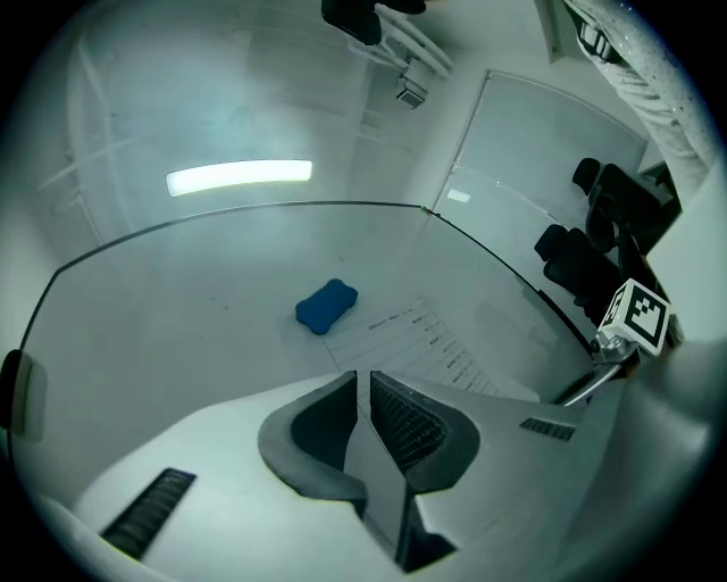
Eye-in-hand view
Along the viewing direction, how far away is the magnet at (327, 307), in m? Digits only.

0.188

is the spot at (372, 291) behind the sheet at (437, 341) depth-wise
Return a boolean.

True

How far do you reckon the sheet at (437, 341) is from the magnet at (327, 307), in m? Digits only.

0.143

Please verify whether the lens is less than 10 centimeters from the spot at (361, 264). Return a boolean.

False

